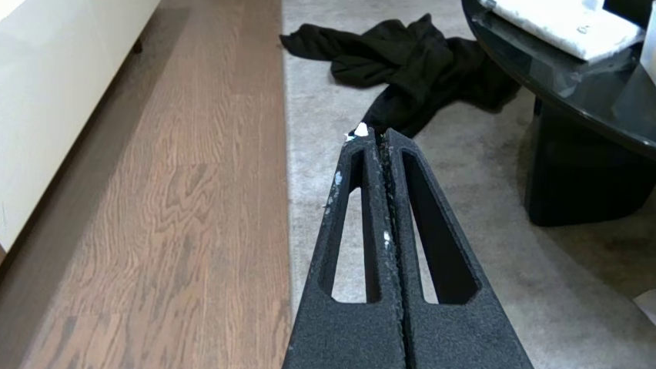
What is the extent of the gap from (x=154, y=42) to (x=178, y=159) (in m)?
0.626

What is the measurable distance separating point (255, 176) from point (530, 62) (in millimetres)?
658

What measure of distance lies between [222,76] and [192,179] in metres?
0.435

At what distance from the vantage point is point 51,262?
0.967 meters

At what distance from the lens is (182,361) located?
810mm

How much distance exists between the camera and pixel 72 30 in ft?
3.484

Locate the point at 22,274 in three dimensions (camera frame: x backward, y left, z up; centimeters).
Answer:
(-94.8, 57.1, -16.8)

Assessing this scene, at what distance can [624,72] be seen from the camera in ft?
2.048

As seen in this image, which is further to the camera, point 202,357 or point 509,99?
point 509,99

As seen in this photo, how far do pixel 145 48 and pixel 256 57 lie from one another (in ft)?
1.211

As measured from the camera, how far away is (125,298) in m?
0.901

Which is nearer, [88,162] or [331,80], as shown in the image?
[88,162]

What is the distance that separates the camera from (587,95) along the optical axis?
591 millimetres

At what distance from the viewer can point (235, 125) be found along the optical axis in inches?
49.92

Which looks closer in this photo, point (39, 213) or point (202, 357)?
point (202, 357)

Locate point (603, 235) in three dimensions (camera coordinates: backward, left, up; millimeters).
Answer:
(-963, -533, -98)

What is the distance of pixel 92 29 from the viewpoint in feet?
3.765

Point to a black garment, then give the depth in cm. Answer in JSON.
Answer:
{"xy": [413, 60], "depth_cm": 130.5}
